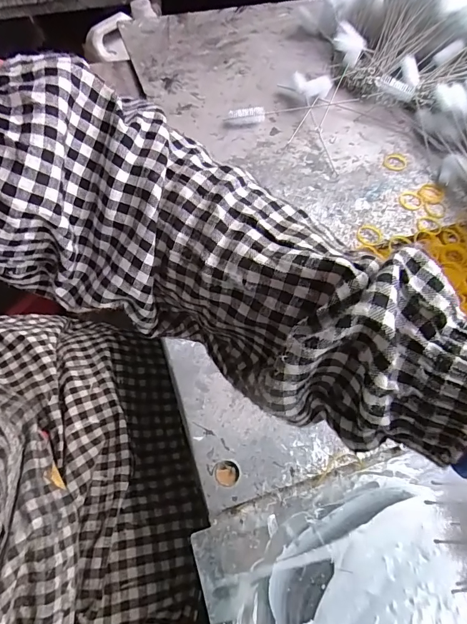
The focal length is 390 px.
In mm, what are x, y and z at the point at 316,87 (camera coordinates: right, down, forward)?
(114, -307, 537)

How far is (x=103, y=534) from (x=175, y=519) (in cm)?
7.0

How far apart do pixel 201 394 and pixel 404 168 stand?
388 millimetres

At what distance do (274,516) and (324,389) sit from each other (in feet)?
0.59

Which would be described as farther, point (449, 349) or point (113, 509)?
point (113, 509)

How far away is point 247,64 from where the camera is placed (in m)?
0.60

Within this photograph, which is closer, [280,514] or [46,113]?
[46,113]

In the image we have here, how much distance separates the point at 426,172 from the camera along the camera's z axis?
0.50 metres

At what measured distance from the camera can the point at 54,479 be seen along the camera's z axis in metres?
0.35

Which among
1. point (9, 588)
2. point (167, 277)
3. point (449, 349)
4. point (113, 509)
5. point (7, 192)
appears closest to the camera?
point (449, 349)

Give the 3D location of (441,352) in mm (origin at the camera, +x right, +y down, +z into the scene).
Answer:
(78, 15, 147)

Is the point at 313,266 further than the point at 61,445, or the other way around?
the point at 61,445

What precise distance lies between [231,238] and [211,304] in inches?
1.44

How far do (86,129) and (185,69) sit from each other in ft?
1.55

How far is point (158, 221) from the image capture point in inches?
7.72

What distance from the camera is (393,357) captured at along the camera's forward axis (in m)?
0.14

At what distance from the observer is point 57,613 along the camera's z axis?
0.30m

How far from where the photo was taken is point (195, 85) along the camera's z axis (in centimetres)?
59.7

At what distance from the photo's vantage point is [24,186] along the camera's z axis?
0.17 metres

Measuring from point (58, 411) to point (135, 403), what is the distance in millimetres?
94

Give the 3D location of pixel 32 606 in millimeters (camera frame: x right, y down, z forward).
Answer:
(-154, 225, 299)

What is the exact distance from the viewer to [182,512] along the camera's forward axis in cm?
40.2

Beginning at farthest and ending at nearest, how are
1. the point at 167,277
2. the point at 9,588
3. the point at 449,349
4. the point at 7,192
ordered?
the point at 9,588 > the point at 167,277 > the point at 7,192 > the point at 449,349
